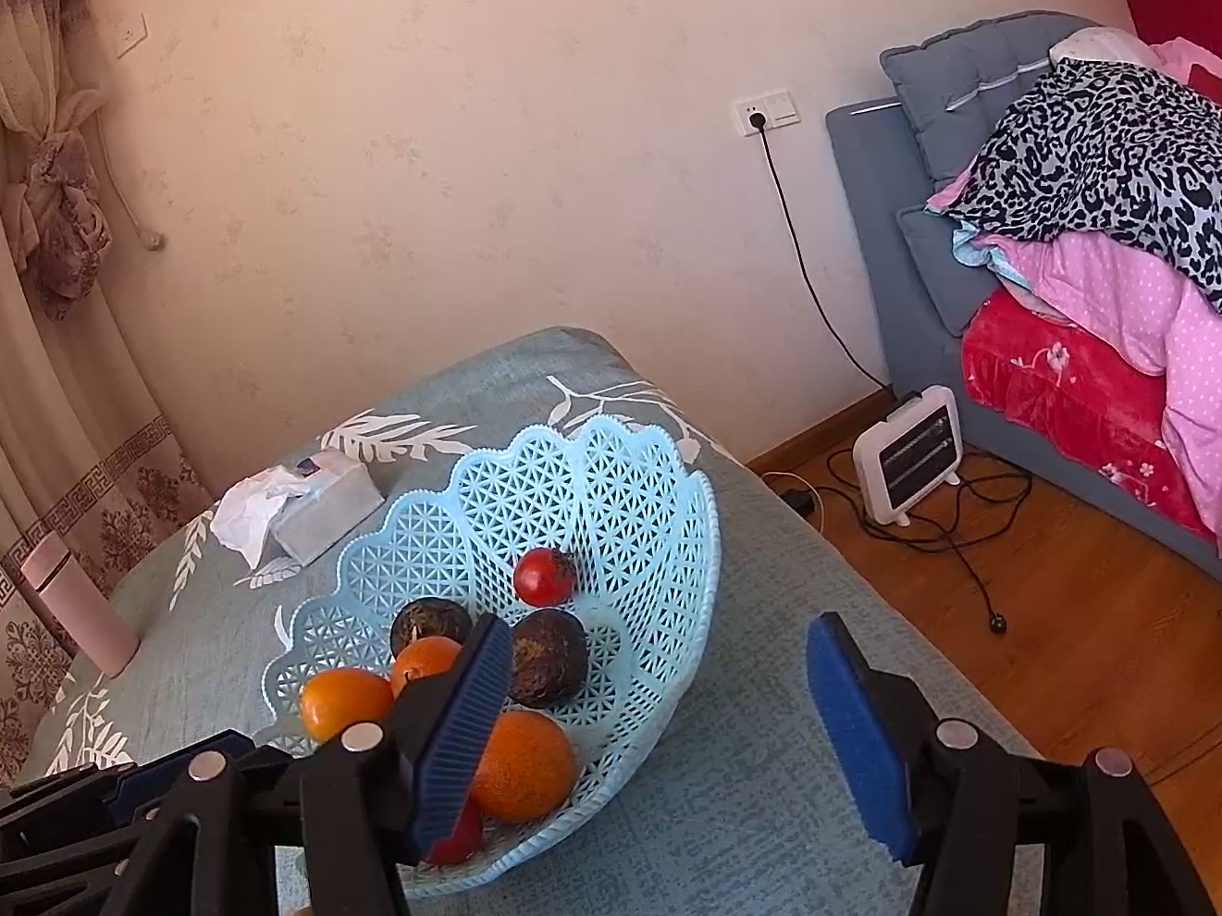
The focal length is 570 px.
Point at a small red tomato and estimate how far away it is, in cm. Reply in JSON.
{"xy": [545, 577], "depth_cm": 24.0}
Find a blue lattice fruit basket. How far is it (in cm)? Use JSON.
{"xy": [611, 494], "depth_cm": 25.0}
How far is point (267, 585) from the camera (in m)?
0.39
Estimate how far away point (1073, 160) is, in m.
0.81
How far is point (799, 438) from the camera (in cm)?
152.8
